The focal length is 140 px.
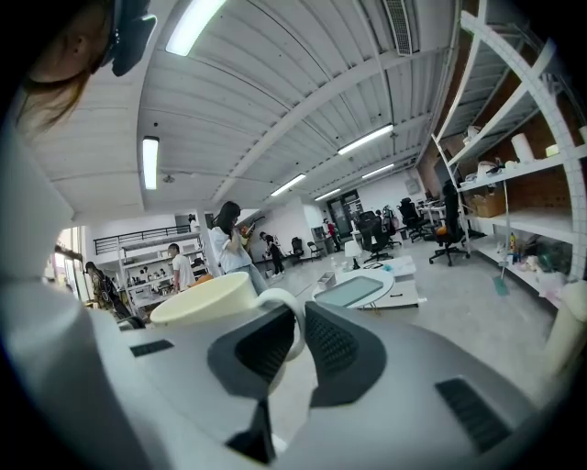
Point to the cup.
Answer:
[198,298]

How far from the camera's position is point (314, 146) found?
2871 mm

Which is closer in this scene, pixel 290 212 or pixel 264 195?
pixel 264 195

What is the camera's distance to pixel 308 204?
5814mm

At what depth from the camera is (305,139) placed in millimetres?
2566

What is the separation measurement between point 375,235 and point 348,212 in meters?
3.414

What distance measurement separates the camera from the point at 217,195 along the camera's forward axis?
11.573ft

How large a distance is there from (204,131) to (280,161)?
6.032 ft

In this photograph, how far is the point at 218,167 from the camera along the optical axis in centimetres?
255.4

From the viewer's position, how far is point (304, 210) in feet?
18.036

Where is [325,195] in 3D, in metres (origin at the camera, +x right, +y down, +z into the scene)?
(1.207, -1.646, 5.768)

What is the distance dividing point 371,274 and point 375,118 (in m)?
3.210

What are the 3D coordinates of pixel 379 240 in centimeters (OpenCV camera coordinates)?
(166.3, 13.5, 256.5)

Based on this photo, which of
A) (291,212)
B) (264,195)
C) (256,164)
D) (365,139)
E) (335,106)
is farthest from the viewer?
(291,212)

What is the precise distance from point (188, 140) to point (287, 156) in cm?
206.1

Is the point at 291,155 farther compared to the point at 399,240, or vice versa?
the point at 399,240

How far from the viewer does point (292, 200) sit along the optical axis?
5695mm

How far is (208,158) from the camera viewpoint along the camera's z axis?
2165 millimetres
